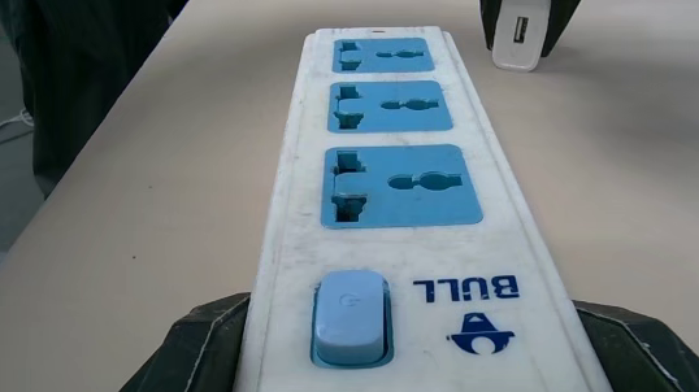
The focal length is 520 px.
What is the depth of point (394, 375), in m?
0.071
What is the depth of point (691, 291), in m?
0.130
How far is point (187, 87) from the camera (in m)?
0.220
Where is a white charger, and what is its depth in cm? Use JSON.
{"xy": [525, 1], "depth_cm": 20.9}
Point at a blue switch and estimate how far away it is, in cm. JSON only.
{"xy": [350, 313], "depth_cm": 7.5}
